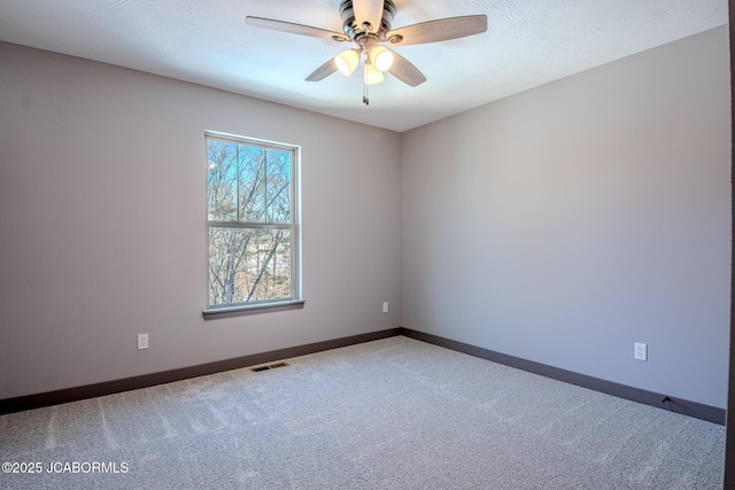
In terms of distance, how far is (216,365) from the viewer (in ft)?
11.4

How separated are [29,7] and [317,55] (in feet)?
5.61

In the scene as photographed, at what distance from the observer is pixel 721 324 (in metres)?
2.47

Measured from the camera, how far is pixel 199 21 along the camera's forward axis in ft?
7.86

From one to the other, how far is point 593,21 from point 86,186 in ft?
12.1

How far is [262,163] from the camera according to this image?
3.87 metres

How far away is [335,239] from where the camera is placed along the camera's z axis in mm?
4340

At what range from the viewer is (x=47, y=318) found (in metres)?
2.76

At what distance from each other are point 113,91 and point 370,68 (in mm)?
2057

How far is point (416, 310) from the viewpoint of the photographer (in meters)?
4.72

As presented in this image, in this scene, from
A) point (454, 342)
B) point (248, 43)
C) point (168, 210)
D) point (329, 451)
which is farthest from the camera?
point (454, 342)

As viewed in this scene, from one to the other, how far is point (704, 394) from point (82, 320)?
4.38 metres

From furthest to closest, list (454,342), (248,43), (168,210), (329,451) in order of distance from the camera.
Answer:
(454,342)
(168,210)
(248,43)
(329,451)

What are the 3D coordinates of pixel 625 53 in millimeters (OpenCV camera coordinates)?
(1886, -1403, 2824)

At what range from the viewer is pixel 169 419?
8.43ft

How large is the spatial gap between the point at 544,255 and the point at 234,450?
2845mm

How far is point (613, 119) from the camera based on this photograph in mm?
2957

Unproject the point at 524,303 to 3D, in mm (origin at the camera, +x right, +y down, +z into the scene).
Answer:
(1452, 542, 3576)

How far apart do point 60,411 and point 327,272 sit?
8.13 ft

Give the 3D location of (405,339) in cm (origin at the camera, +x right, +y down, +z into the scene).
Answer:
(47, 115, 473)

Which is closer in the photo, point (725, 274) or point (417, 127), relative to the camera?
point (725, 274)

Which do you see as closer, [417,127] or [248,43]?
[248,43]

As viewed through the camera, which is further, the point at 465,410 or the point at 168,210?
the point at 168,210
